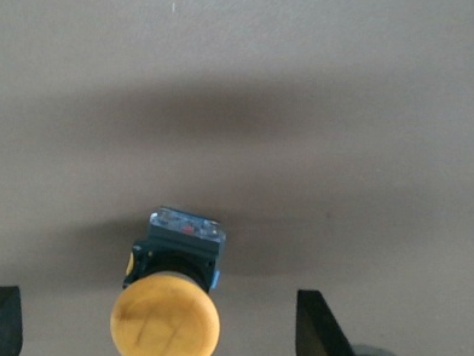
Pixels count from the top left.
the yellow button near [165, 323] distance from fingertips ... 0.3 inches
